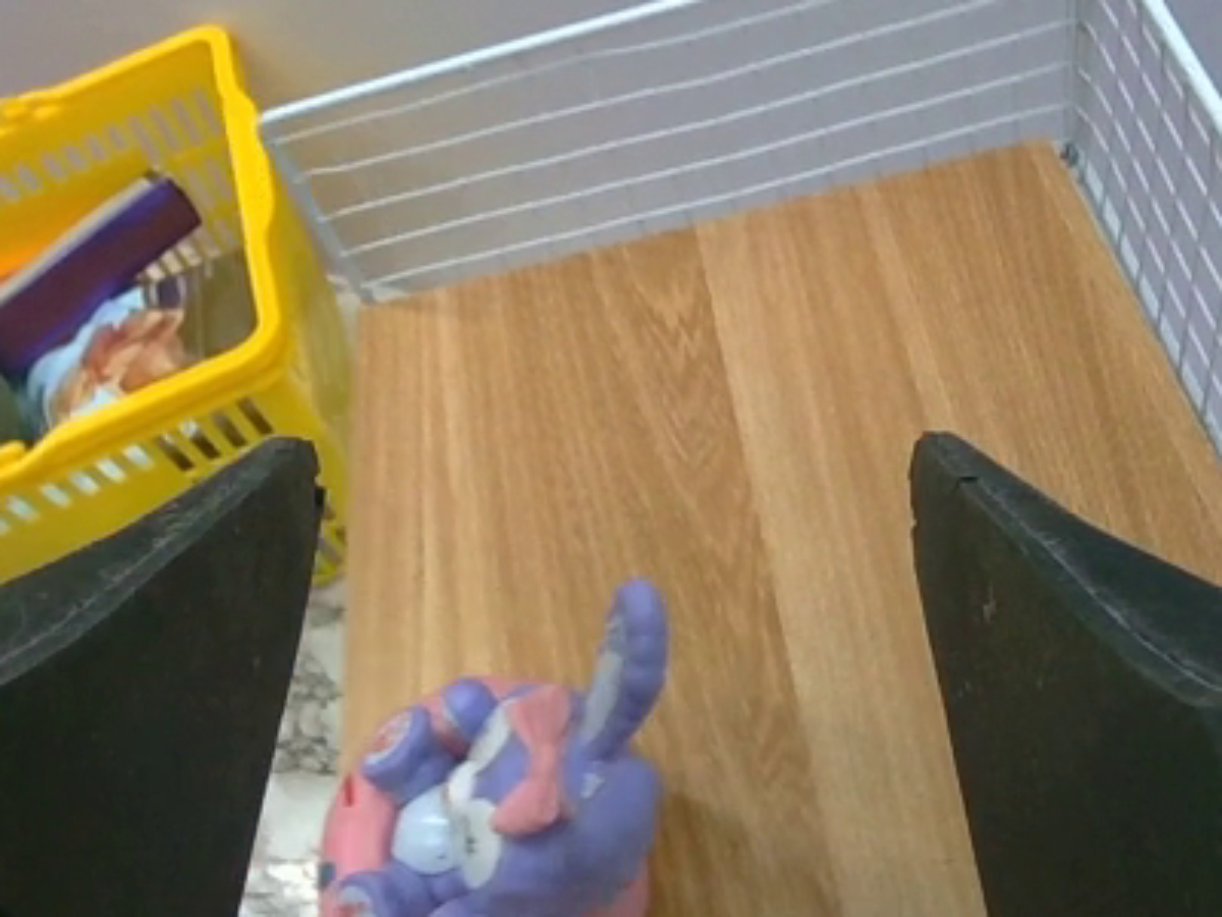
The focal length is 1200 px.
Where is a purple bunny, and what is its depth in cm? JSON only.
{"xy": [526, 811], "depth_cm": 17.8}
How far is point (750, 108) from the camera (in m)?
0.64
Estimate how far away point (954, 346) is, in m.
0.28
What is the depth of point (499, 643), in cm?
25.5
